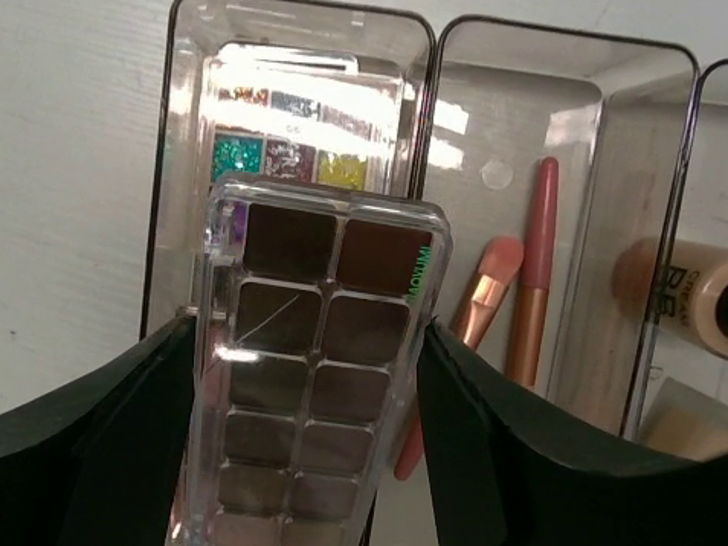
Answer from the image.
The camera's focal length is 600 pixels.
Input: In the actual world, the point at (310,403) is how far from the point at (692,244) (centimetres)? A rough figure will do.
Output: The Euclidean distance from the point at (310,403) to the point at (692,244) measures 16 cm.
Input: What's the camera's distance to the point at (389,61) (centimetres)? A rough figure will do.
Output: The point at (389,61) is at a depth of 22 cm.
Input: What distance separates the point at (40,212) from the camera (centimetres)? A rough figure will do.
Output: The point at (40,212) has a depth from the camera of 23 cm.
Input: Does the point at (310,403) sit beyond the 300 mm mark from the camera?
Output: nope
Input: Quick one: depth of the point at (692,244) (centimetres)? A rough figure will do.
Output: Along the camera's viewing axis, the point at (692,244) is 22 cm out.
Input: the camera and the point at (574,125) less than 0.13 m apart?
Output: nope
